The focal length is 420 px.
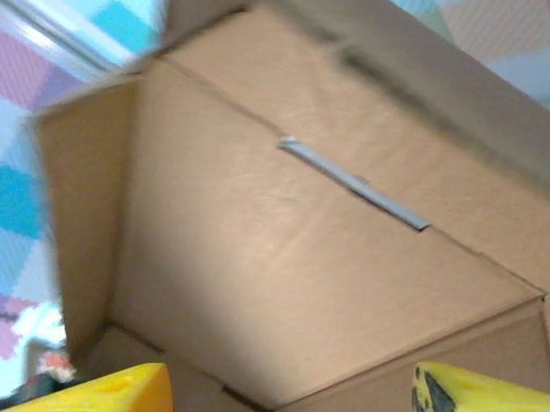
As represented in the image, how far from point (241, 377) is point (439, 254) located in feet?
0.69

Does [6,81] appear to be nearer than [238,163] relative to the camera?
No

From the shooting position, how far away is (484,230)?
0.458 feet

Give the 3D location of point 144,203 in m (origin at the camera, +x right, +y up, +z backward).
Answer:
(-0.060, 0.001, -0.196)

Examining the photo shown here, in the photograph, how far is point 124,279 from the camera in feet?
0.87

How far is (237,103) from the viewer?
13.7cm

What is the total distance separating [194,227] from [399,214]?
0.10m

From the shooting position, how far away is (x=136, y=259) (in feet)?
0.79

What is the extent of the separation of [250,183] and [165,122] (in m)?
0.04

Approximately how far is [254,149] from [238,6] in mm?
49

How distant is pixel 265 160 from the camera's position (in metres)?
0.15

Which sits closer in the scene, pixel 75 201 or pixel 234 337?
pixel 75 201

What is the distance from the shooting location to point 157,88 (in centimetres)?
14.3

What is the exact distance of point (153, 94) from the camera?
146mm

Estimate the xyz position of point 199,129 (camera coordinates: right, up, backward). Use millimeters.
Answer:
(-27, 27, -151)

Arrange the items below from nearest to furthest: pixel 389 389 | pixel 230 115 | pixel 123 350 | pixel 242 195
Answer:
pixel 230 115, pixel 242 195, pixel 389 389, pixel 123 350

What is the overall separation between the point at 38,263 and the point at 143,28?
1.250 ft

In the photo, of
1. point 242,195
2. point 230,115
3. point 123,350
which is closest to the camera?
point 230,115

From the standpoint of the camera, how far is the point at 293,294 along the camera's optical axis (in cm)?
20.6

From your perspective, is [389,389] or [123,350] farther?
[123,350]

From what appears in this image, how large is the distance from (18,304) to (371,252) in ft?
2.08

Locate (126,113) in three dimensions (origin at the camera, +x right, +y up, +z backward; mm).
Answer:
(-50, 31, -145)

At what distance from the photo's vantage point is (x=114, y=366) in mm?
315
